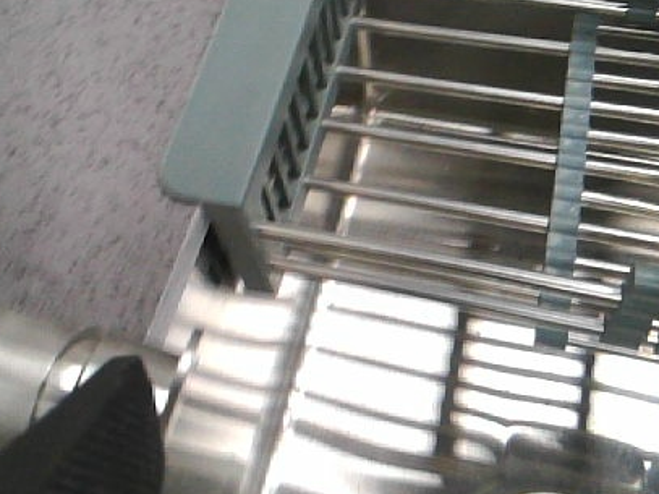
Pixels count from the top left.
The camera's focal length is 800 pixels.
How far back from the lens is the spot at <119, 119>?
1: 50.1 centimetres
2: 117.2 centimetres
3: 32.7 centimetres
4: 76.6 centimetres

3

What distance is the spot at <25, 389> from the camera at?
1: 21.2 centimetres
2: 8.1 centimetres
3: 13.1 centimetres
4: 5.0 centimetres

1

What depth does the camera see the spot at <178, 112> at?
1: 57.3 centimetres
2: 32.8 centimetres
3: 100.1 centimetres

2

How much distance separates the camera from the spot at <39, 383>?
1: 9.8 centimetres
2: 21.4 centimetres

2

The spot at <493, 334> or the spot at <233, 73>: which one is nearer the camera?
1: the spot at <493, 334>
2: the spot at <233, 73>

2

What's the distance to the spot at <233, 185> from the camera position?
1: 27.9 centimetres
2: 11.5 centimetres
3: 17.9 centimetres

1

The spot at <233, 73> to the spot at <25, 389>, how far?
1: 13.4 centimetres
2: 8.9 centimetres

1

The spot at <493, 334> is how far from the spot at <233, 185>?
1: 12.0 centimetres
2: 21.0 centimetres

2

